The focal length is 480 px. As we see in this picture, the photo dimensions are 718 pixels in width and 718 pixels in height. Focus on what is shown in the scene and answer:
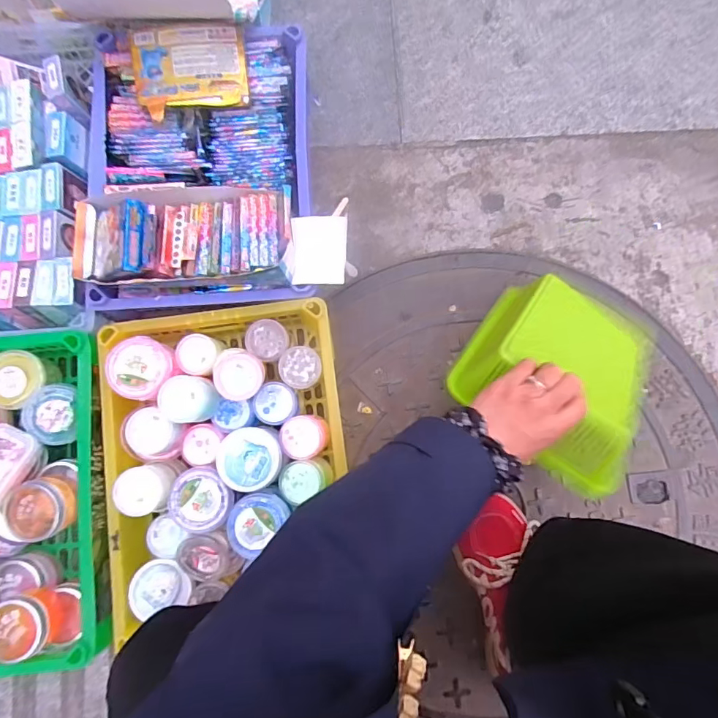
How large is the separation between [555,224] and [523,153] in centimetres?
12.5

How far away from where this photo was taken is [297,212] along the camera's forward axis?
2.052ft

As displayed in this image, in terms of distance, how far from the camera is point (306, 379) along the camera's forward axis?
22.97 inches

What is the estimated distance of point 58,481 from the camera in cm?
57.7

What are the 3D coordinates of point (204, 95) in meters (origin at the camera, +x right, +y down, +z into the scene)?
(-0.204, -0.347, 0.626)

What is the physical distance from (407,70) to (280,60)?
21.9cm

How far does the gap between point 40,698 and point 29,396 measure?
0.388 m

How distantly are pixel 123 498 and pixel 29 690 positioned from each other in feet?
1.106

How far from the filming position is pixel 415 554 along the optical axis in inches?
12.63

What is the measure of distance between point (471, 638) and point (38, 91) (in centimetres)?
96.1

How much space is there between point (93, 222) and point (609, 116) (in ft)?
2.536

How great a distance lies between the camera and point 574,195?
731mm

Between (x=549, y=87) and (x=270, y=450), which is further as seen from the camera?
(x=549, y=87)

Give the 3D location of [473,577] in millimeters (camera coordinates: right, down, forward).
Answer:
(141, 270, 586)

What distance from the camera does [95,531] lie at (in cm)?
58.1

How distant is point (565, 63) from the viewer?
76.5 centimetres

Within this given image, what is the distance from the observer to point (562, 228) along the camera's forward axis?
2.375 feet

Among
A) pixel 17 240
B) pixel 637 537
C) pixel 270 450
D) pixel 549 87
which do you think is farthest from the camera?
pixel 549 87

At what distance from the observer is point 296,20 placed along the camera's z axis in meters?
0.777

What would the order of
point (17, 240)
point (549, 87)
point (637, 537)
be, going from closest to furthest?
point (637, 537) → point (17, 240) → point (549, 87)

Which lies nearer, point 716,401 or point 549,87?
point 716,401

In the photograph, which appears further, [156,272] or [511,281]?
[511,281]

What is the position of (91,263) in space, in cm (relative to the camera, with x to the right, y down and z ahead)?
(-31.9, -11.4, 56.6)
